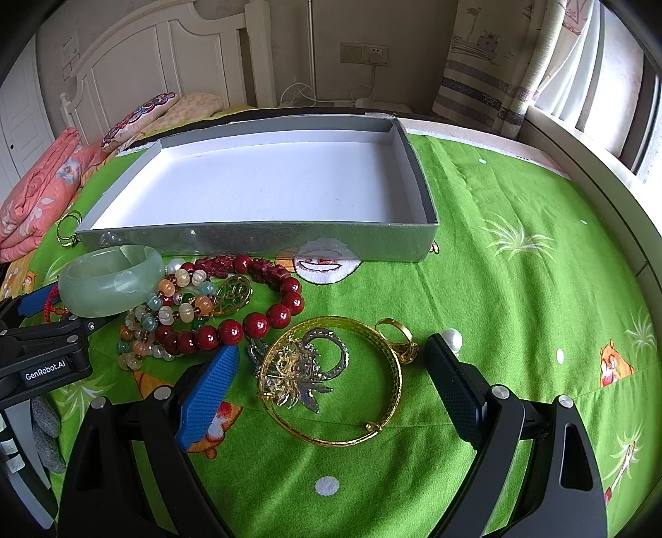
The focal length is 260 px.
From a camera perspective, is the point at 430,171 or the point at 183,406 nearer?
the point at 183,406

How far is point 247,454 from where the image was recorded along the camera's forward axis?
86mm

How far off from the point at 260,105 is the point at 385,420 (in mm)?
1084

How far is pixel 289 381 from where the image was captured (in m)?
0.103

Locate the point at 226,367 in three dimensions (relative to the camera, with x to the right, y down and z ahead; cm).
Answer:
(-4.5, 4.0, 9.6)

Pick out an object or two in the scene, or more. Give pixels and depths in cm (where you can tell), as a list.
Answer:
- gray tray (257, 240): 13.9 cm
- gold bangle (393, 372)
- gold filigree pendant (233, 295): 12.9 cm
- silver-and-gold leaf brooch (298, 372): 10.5 cm
- pastel bead bracelet (187, 313)
- red bead bracelet (256, 317)

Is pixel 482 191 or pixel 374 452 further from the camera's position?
pixel 482 191

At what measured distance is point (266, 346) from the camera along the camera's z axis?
0.113m

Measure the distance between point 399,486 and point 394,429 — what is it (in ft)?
0.089

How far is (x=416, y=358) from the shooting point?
0.370ft

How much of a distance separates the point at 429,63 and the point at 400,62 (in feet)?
0.368

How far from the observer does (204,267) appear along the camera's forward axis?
0.137m

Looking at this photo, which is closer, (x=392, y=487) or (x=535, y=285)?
(x=392, y=487)

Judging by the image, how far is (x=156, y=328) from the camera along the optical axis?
11.3 centimetres

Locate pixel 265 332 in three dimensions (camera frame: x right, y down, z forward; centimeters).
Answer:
(-3.1, 2.7, 11.1)

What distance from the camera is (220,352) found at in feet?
0.313

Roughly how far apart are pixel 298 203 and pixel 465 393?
0.522ft

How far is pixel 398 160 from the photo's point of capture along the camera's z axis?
209 mm
